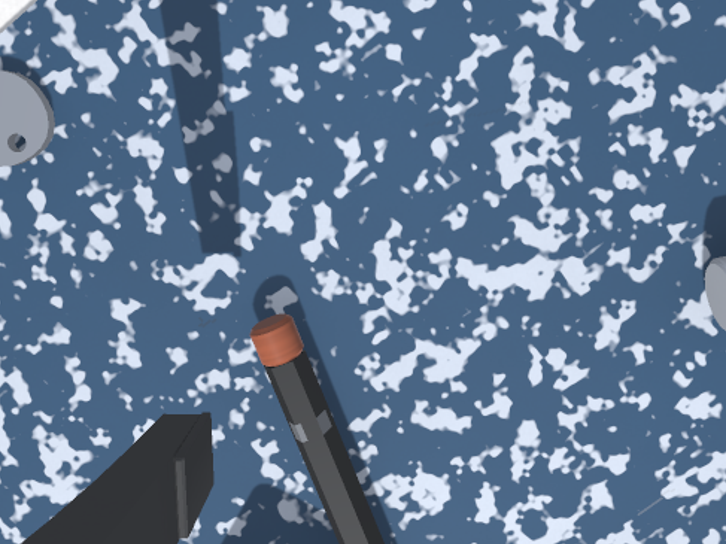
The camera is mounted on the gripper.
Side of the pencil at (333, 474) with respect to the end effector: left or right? left
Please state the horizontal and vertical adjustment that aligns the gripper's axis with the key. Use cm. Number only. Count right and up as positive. -10.3, 6.0
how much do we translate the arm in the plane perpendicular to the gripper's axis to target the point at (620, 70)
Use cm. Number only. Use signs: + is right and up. 2.9, 6.9
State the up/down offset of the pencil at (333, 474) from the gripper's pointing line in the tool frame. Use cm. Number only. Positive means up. -2.0
